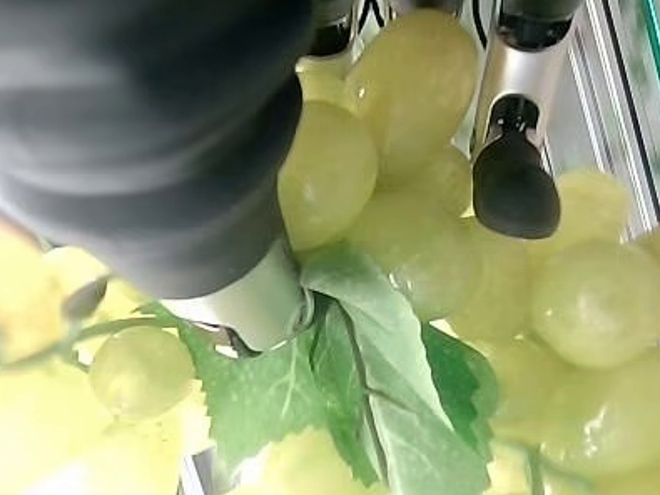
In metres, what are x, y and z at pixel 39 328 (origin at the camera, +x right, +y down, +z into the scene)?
(-0.067, 0.019, 0.122)

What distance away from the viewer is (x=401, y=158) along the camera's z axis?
12.0 centimetres

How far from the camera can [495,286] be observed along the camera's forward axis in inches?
5.06

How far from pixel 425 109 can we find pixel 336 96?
41 millimetres

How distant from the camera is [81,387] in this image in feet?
0.40

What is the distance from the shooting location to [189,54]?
53 millimetres

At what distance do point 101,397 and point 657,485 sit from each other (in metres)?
0.13

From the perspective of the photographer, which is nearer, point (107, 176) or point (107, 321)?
point (107, 176)

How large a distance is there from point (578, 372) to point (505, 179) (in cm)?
5.3

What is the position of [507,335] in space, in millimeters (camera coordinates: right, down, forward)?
(46, 23, 134)

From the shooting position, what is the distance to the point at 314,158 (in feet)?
0.33

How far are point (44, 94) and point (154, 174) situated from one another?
1.3cm

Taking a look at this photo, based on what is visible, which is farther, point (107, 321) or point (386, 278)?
point (107, 321)

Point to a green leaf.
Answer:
(398, 413)

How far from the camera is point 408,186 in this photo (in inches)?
4.84

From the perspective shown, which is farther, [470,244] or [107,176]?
[470,244]

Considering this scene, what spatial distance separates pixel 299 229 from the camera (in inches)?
4.12

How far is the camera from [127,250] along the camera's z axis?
0.07m
